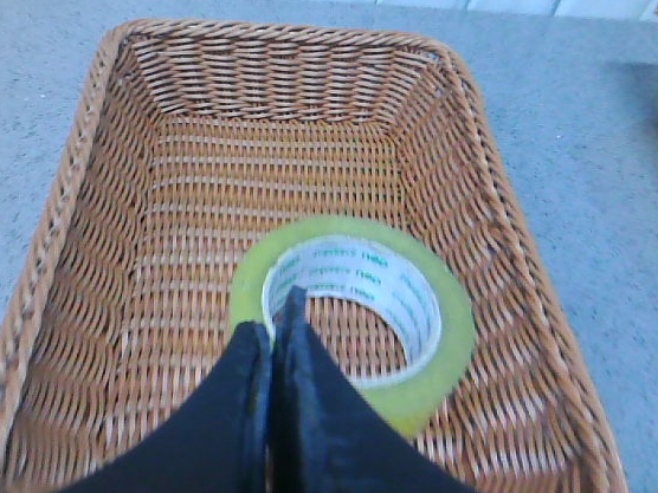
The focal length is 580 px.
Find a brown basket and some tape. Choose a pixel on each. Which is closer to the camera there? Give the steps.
Brown basket: at (220, 131), depth ≈ 41.7 cm
Tape: at (356, 259), depth ≈ 29.5 cm
Depths: 29.5 < 41.7
Closer to the camera: tape
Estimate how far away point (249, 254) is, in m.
0.27
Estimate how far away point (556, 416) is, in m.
0.25
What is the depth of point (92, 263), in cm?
29.5
